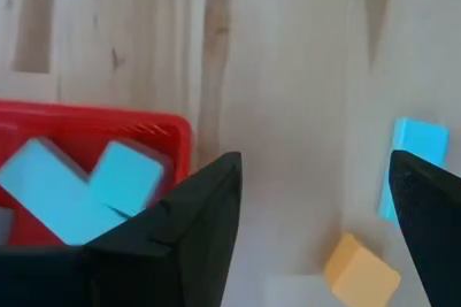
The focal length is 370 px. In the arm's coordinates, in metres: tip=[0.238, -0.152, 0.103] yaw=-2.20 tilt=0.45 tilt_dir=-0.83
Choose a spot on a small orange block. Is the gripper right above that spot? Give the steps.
Small orange block: pixel (361, 278)
Where the gripper would land: (285, 154)
Error right in the picture ≈ 0.038 m
Error up in the picture ≈ -0.066 m
Picture right, in the arm's axes = (cos(yaw), sin(yaw)) = (cos(-2.20), sin(-2.20)) = (-0.589, -0.808)
Picture up, in the arm's axes = (-sin(yaw), cos(yaw)) = (0.808, -0.589)
Move = error right × picture right + error up × picture up = 0.038 × (-0.589, -0.808) + (-0.066) × (0.808, -0.589) = (-0.076, 0.008) m
Goal = tip + move = (0.238, -0.152) + (-0.076, 0.008) = (0.162, -0.144) m
Distance to move = √((-0.076)² + 0.008²) = 0.076 m
Lined up (within 0.02 m)? 0.076 ≥ 0.02, so no
